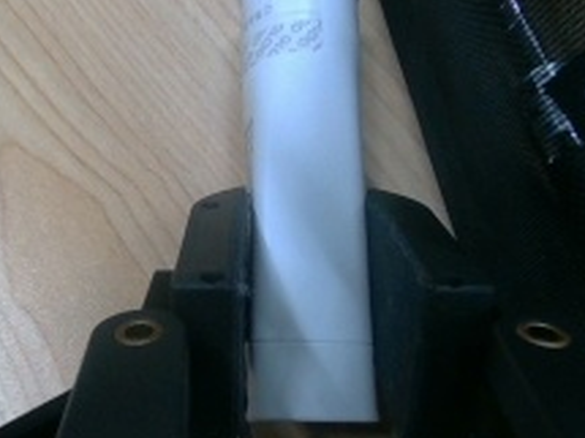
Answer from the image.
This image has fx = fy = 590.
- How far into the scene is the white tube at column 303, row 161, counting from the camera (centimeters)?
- ~9.6 centimeters.
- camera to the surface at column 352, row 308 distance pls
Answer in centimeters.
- ~9.0 centimeters.
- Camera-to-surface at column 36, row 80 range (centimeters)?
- ~12.4 centimeters.
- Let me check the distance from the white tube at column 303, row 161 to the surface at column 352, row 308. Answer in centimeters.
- ~2.5 centimeters.
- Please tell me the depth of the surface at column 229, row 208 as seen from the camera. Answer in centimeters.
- ~9.3 centimeters.
